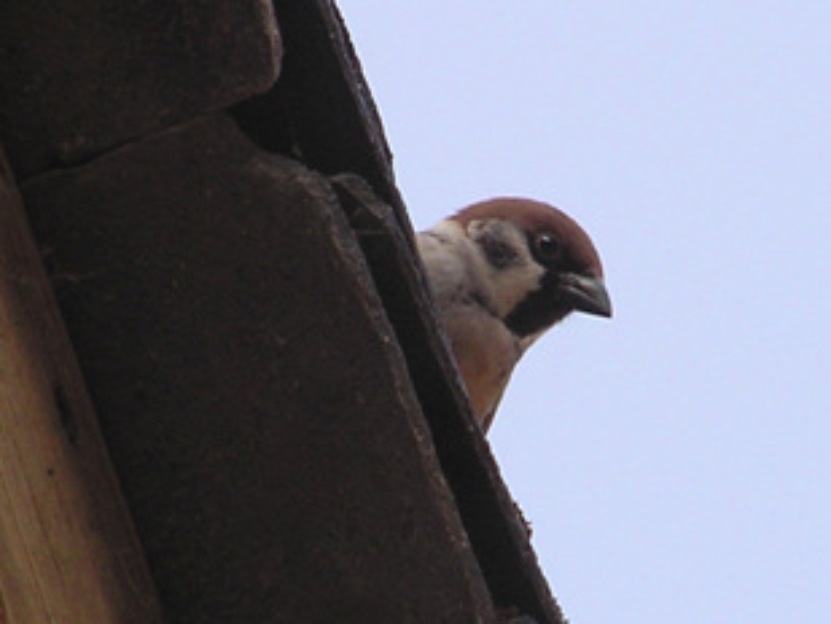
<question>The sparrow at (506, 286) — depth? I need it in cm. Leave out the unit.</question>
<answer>76.3</answer>
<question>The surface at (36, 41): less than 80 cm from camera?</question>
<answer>yes</answer>
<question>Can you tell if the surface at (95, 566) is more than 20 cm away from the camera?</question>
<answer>yes</answer>
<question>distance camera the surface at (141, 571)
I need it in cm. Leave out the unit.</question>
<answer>45.6</answer>
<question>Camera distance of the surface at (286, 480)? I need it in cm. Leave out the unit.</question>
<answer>45.2</answer>
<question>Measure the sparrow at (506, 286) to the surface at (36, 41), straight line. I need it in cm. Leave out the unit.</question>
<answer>32.4</answer>
